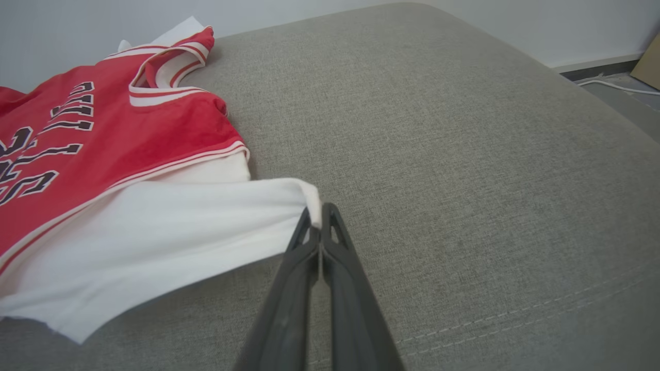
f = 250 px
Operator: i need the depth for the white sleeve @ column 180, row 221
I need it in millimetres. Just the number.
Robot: 140
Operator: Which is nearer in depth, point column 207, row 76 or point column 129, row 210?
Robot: point column 129, row 210
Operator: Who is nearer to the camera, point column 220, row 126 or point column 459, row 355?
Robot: point column 459, row 355
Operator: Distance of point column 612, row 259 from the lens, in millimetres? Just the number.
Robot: 124
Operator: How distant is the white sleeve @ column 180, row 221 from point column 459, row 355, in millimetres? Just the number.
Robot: 156
